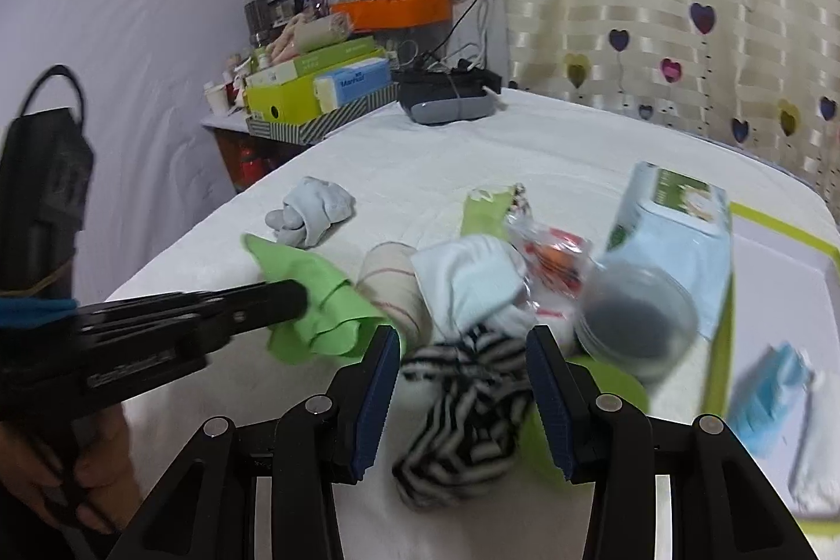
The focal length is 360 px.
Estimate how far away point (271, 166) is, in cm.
104.3
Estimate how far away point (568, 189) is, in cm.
35.6
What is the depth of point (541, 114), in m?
0.52
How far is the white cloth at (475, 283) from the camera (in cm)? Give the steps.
Actual size ≈ 4.4 cm
Edges: (458, 238), (488, 317)
Size in pixels = √((488 − 458)² + (317 − 238)²) = 85 px
Depth = focal length × actual size / size in pixels = 360 × 4.4 / 85 = 18.6 cm
